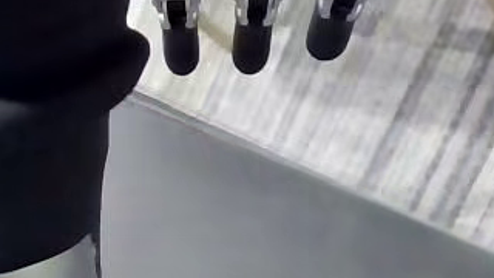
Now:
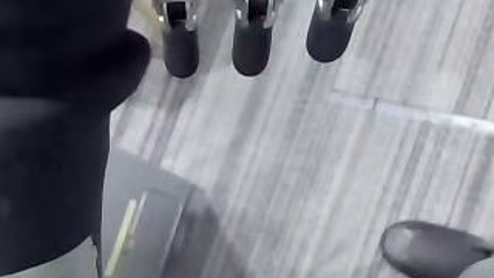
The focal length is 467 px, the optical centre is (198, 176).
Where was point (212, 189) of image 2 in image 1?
out of view
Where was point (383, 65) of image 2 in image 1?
out of view
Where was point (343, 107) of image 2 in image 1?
out of view
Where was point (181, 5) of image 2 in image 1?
on the gripper
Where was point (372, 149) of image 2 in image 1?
out of view
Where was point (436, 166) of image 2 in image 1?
out of view
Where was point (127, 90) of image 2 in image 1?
on the gripper
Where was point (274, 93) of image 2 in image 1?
out of view
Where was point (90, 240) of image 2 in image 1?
on the gripper
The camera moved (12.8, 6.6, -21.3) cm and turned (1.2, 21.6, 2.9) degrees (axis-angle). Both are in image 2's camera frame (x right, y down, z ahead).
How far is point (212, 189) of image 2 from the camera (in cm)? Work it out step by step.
Match in image 1: out of view, so can't triangulate
Depth by eye ≈ 68.4 cm
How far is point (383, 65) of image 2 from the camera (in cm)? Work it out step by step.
Match in image 1: out of view, so can't triangulate
Depth by eye ≈ 61.1 cm
